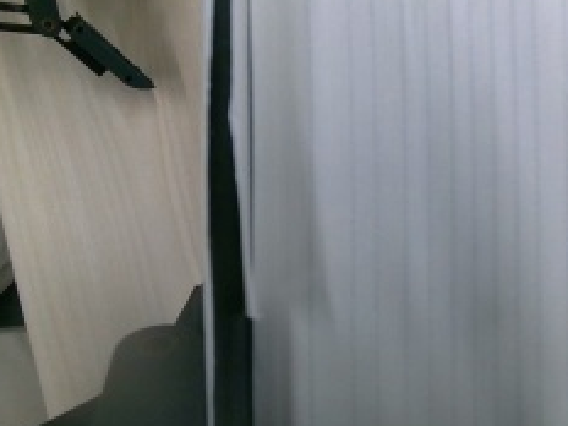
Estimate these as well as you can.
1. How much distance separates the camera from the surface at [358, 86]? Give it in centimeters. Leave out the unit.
6.8
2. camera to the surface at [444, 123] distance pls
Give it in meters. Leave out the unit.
0.066
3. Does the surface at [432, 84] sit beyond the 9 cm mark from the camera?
no
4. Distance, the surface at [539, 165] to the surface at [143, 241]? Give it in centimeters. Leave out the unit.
21.9
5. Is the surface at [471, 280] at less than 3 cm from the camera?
no
